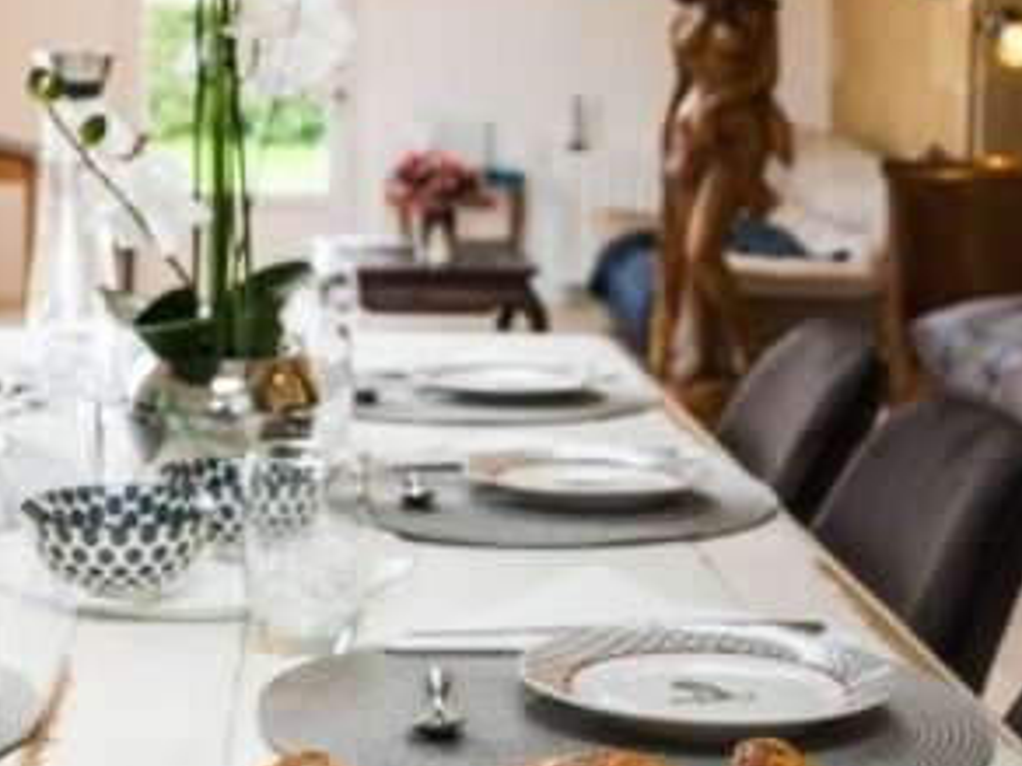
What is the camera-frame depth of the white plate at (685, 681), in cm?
150.5
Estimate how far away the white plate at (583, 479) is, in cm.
234.4
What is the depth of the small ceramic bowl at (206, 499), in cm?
203.5
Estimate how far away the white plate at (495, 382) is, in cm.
310.4
